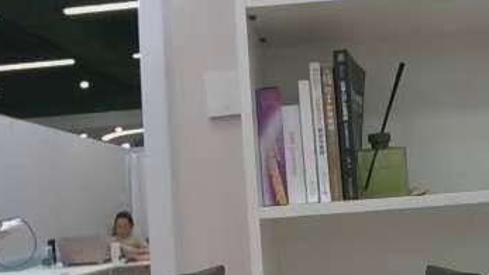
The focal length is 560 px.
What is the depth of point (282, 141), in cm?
94.3
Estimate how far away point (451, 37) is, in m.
1.12
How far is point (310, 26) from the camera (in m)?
1.02
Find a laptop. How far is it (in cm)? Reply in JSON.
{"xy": [76, 251], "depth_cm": 466.5}
